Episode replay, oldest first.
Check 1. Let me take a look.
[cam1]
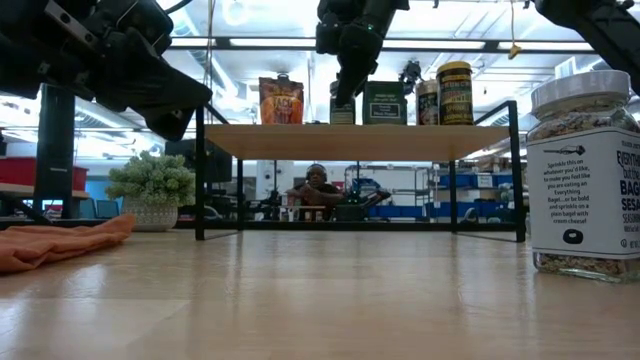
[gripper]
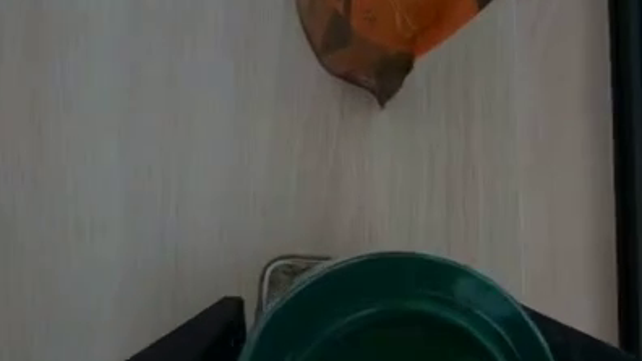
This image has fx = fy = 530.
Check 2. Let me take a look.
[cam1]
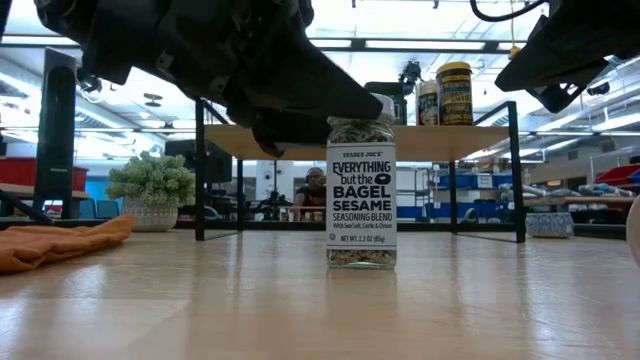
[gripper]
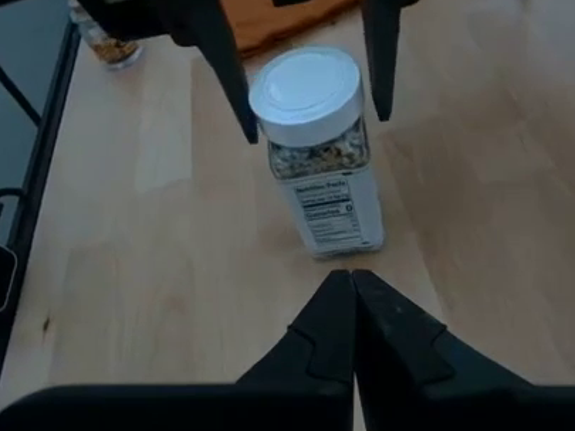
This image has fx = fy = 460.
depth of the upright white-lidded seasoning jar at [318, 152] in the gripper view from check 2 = 18 centimetres.
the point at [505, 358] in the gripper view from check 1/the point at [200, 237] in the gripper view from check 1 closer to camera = The point at [505, 358] in the gripper view from check 1.
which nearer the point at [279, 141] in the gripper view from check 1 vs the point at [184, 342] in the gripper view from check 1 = The point at [184, 342] in the gripper view from check 1.
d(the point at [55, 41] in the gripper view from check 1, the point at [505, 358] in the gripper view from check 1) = 17 centimetres.
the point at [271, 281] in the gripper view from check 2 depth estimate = 26 centimetres.
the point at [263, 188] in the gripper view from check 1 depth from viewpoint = 18 centimetres.
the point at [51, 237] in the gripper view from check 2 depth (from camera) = 32 centimetres.
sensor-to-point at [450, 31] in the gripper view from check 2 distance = 34 centimetres.
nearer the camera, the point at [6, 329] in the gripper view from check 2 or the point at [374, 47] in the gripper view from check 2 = The point at [374, 47] in the gripper view from check 2.
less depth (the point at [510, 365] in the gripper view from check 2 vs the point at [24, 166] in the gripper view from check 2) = The point at [510, 365] in the gripper view from check 2.
